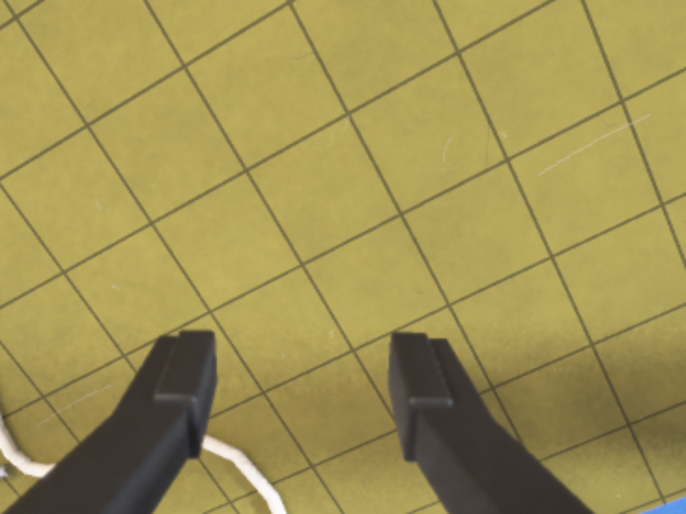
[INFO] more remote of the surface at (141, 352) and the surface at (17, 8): The surface at (141, 352).
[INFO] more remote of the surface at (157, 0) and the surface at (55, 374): The surface at (55, 374).
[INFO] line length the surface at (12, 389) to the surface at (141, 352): 6cm.
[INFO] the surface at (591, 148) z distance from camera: 23cm.
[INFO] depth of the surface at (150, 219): 23cm.
